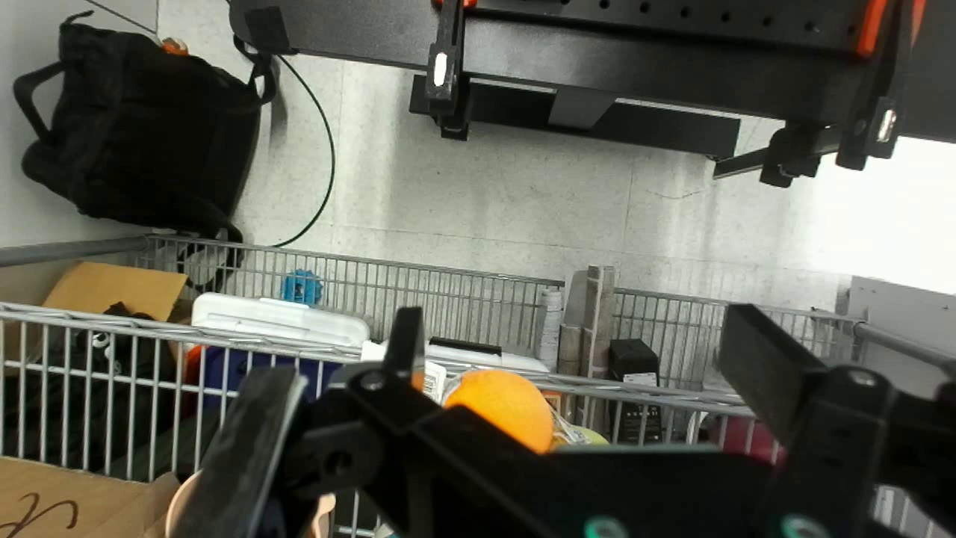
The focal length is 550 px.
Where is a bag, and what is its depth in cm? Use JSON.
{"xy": [140, 154], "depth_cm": 83.7}
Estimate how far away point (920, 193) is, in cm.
106.8
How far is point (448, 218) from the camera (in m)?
1.156
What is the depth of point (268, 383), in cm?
11.0
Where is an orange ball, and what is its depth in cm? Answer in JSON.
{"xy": [496, 393], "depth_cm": 37.7}
